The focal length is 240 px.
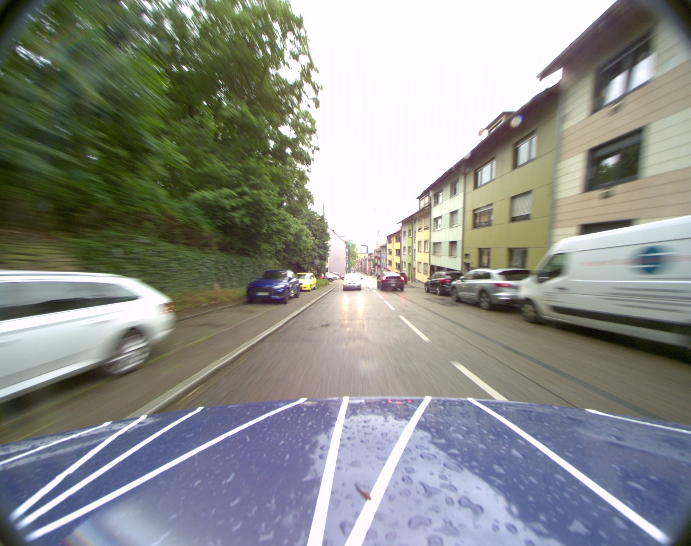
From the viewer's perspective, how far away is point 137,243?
7510 millimetres

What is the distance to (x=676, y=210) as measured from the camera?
252 inches

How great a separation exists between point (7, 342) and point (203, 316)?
20.7ft

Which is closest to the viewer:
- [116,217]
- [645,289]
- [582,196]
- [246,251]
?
[645,289]

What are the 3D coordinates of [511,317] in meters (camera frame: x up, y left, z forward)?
(-1.54, -6.09, 8.98)

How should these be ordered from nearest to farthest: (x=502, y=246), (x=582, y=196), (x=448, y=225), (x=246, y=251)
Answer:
1. (x=582, y=196)
2. (x=502, y=246)
3. (x=246, y=251)
4. (x=448, y=225)

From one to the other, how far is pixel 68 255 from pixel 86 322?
175 inches

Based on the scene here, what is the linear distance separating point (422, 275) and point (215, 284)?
2551 centimetres

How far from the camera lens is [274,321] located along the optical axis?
26.8 feet

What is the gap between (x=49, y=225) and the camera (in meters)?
6.01

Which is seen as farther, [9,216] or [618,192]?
[618,192]

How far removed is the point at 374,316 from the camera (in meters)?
9.26

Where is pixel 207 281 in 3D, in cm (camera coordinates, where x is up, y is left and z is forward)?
(-28, 635, 1108)

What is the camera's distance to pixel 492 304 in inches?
367

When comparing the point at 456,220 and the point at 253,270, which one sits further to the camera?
the point at 456,220

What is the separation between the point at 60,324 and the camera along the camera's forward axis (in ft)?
9.16

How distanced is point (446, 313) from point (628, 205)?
20.9ft

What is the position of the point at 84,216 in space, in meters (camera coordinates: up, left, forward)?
(1.46, 6.52, 6.02)

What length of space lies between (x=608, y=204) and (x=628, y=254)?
5.33m

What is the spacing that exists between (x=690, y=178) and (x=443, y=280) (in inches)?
400

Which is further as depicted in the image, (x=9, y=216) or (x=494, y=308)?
(x=494, y=308)

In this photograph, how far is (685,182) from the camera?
6.23 meters

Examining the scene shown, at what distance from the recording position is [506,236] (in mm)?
13741
